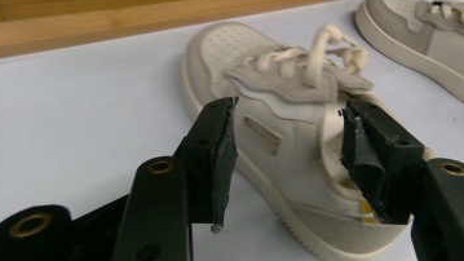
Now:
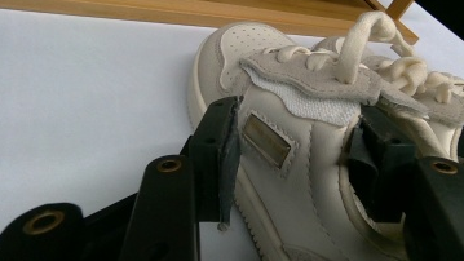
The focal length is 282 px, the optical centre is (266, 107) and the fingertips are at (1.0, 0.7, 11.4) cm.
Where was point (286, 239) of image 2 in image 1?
[390, 141]
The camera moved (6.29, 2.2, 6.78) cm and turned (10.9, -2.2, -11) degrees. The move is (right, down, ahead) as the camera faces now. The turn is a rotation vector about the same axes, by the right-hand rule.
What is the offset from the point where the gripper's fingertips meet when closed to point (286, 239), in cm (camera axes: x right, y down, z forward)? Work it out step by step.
Match in image 1: (390, 141)
Lens distortion: small
Corrected for the turn = (390, 141) rotated by (-10.9, 2.2, 11) degrees = (395, 225)
Disparity in x = 395 - 286 = 109 px
Pixels from centre = 395 - 266 = 129 px
Depth = (focal length · move right - pixels from centre · move ahead) / disparity = (282 · 6.29 - 129 · 6.78) / 109 = (1773.78 - 874.62) / 109 = 899.16 / 109 = 8.2 cm
Right of the camera = (x - centre x) · depth / focal length = (286 - 266) · 8.2 / 282 = 0.6 cm
Down from the camera = (y - centre y) · depth / focal length = (239 - 107) · 8.2 / 282 = 3.8 cm
From the fingertips = (right, down, depth) - fingertips = (0.6, 3.8, 8.2) - (1.0, 0.7, 11.4) = (-0.4, 3.1, -3.2) cm
If I closed now, would that point be between the fingertips? no
